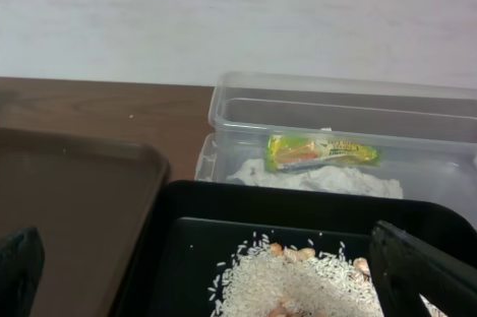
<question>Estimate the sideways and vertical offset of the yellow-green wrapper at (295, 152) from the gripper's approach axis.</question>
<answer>right: 0.109 meters, down: 0.106 meters</answer>
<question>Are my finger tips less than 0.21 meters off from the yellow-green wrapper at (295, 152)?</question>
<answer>no</answer>
